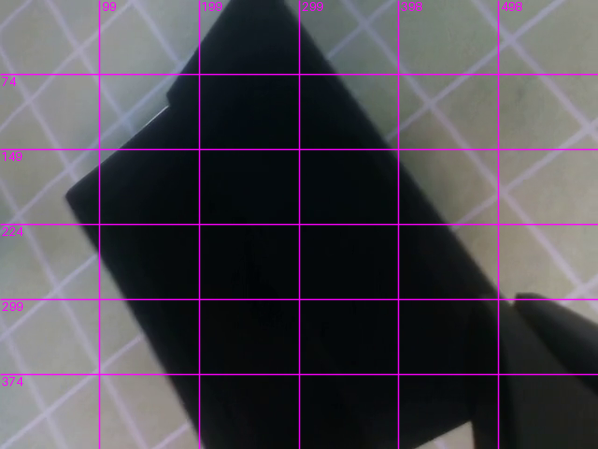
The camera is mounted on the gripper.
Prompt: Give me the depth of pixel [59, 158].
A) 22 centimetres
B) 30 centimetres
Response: B)

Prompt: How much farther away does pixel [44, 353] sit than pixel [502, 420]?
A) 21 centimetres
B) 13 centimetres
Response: A)

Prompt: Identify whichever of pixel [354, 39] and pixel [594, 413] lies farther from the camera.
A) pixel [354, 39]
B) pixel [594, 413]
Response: A)

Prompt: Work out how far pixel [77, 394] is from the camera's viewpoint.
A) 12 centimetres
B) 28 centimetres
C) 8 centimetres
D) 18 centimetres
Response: B)

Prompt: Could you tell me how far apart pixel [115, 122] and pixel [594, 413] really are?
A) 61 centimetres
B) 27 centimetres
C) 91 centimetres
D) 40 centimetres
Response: B)

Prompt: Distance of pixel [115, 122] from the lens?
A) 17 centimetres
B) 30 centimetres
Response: B)

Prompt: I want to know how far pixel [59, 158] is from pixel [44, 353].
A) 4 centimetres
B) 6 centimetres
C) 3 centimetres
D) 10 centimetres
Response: D)

